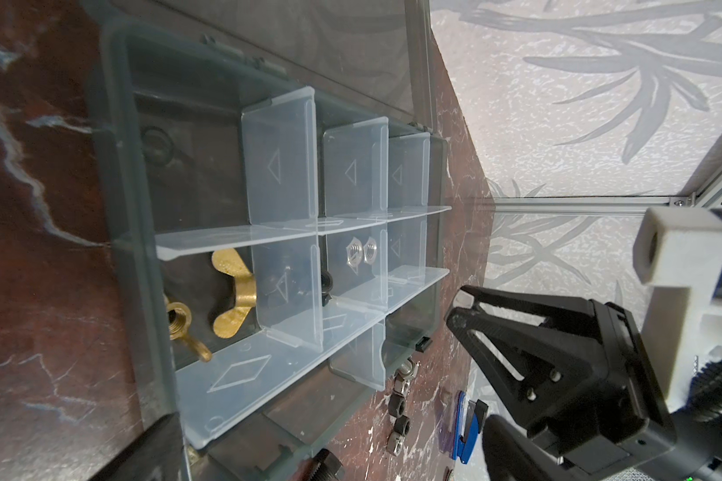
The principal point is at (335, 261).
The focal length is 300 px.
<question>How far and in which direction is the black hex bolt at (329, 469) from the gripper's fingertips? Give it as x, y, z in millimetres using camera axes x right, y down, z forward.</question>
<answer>[-4, 117, 164]</answer>
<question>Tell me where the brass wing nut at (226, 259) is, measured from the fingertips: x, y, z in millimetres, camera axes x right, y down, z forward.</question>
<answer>[-60, -53, 71]</answer>
